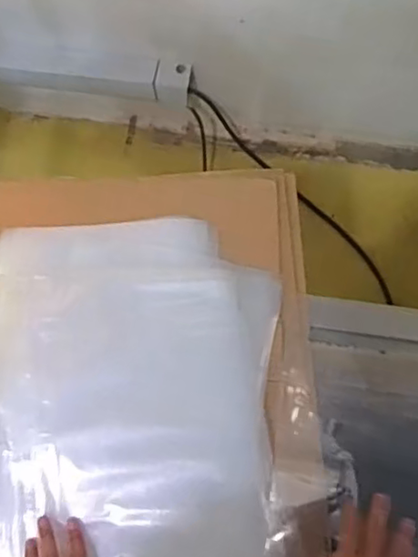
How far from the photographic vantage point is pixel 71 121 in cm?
167.7

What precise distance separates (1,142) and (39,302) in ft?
3.57

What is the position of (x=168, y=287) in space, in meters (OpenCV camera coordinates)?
(-0.047, 0.010, 0.722)

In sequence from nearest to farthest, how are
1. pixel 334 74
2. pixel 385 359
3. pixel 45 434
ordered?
pixel 45 434
pixel 385 359
pixel 334 74

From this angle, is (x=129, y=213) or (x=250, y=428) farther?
(x=129, y=213)

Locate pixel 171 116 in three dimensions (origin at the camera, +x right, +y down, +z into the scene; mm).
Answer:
(-100, -427, 1644)

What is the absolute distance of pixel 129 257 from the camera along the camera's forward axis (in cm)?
72.2

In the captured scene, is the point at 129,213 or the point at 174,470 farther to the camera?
the point at 129,213

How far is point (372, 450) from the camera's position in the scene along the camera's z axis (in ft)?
2.32

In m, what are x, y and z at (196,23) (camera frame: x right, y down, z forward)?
(-0.028, -0.545, 1.333)

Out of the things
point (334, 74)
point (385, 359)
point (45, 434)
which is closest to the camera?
point (45, 434)

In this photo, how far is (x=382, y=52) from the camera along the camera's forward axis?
1.43 m

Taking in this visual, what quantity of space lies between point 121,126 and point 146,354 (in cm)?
111.0

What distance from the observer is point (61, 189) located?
74.8cm

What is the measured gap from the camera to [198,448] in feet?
2.24

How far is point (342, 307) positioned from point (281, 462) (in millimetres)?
198

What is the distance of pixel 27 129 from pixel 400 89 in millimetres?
960

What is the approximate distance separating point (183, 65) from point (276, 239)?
802 millimetres

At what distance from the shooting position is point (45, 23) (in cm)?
142.3

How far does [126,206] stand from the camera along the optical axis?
2.524ft

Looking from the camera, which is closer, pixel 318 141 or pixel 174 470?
pixel 174 470

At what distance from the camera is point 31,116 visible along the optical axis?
5.500ft

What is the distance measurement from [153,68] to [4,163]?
488 millimetres
